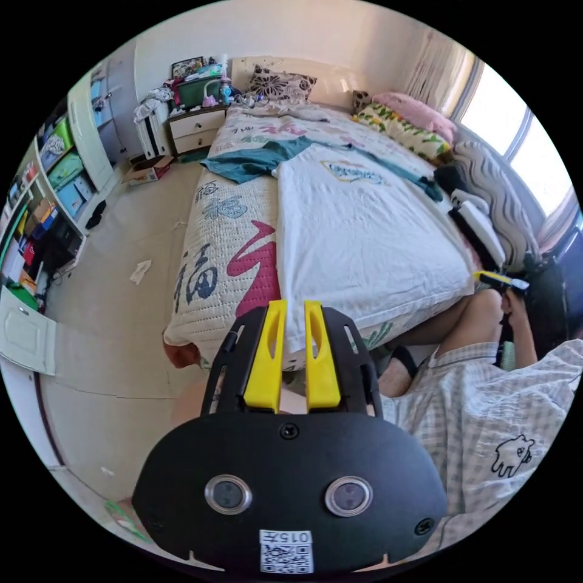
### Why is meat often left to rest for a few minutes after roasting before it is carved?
Resting helps the meat keep its juices, so less runs out when it is cut.

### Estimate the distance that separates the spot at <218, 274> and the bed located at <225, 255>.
about 0.034 metres

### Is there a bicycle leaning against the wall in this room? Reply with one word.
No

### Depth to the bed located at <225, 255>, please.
about 0.239 metres

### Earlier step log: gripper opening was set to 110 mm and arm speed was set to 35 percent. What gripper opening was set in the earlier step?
The gripper opening was set to 110 mm.

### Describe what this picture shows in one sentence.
A black gripper with yellow fingers is held in front of a bed with a white and teal T-shirt spread out on it, in a bedroom with cluttered shelves, a nightstand and a bright window.

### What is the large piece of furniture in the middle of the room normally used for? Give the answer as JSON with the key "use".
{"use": "sleeping"}

